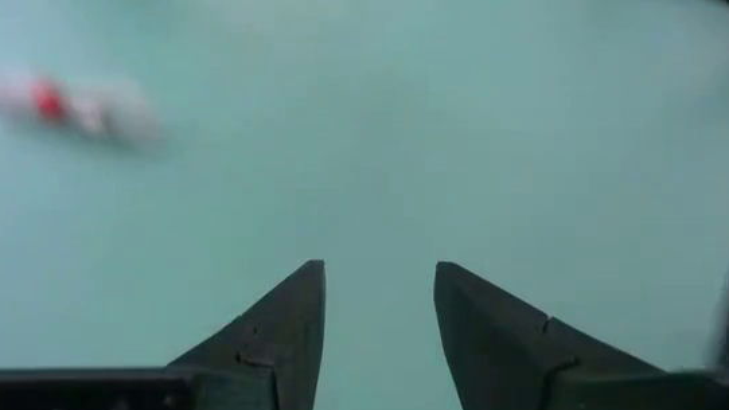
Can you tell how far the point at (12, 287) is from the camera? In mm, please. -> About 238mm.
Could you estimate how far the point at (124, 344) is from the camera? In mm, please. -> I'd say 240mm.
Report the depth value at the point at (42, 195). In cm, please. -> Roughly 26.6cm.
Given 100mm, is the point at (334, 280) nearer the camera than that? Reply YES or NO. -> NO
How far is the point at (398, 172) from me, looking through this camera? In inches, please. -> Approximately 13.5in.
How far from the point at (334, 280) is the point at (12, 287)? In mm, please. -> Straight line: 189mm.
